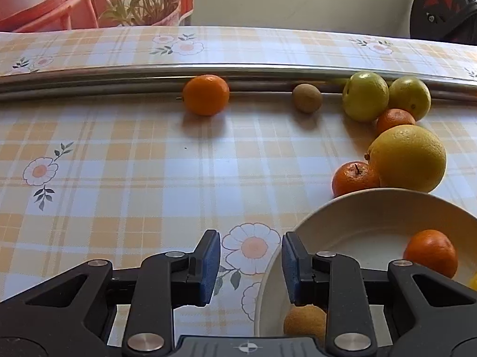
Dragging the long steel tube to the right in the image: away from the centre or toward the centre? toward the centre
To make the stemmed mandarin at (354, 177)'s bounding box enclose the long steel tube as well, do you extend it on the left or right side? left
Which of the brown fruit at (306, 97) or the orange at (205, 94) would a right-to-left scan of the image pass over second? the orange
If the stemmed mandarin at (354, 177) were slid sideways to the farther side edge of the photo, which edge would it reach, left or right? left
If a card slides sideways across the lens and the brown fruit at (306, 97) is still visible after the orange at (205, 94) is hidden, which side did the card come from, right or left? left
